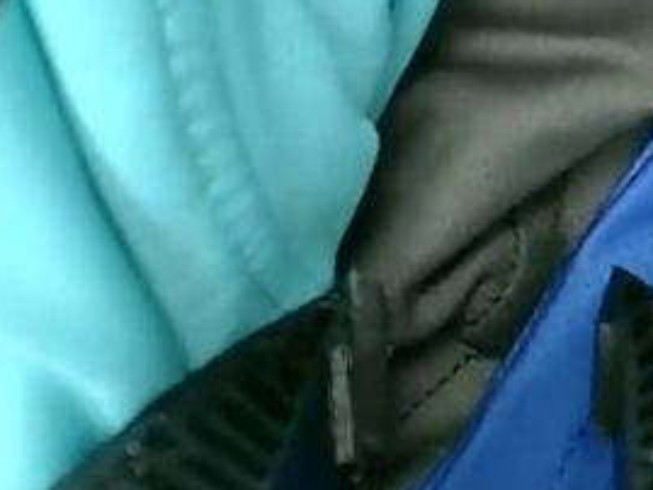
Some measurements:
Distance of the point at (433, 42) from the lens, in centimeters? 12.3 centimeters
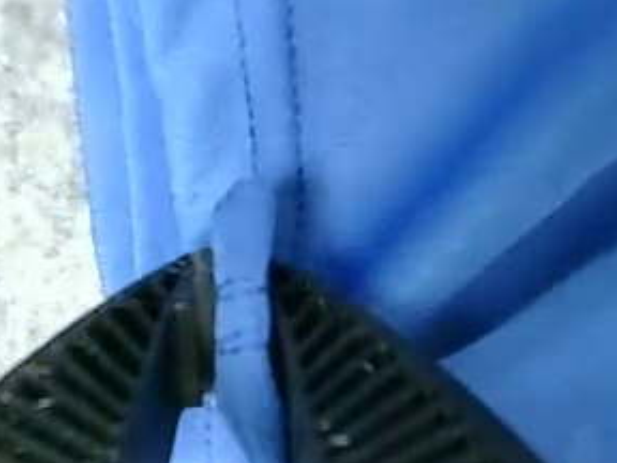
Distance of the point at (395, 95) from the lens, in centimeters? 13.3 centimeters
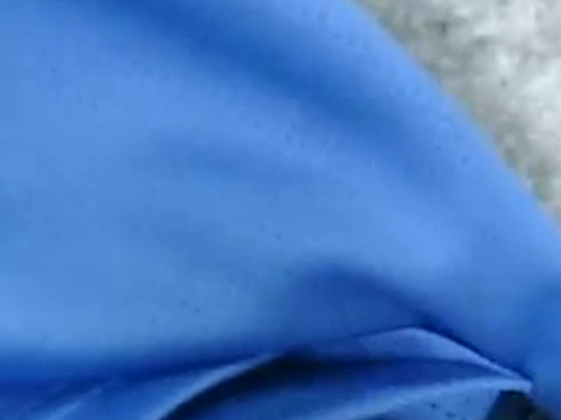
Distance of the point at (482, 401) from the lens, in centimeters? 12.1 centimeters
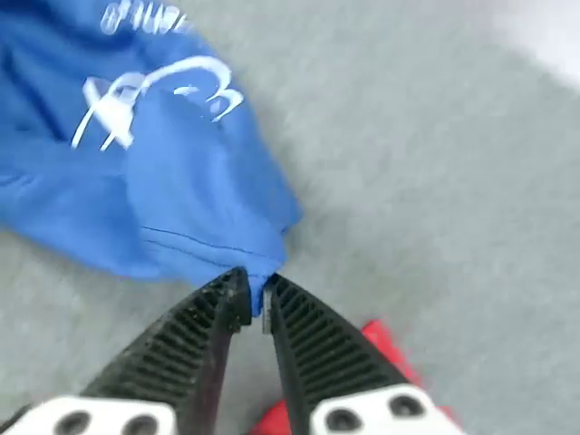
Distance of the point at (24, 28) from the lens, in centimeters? 27.1 centimeters
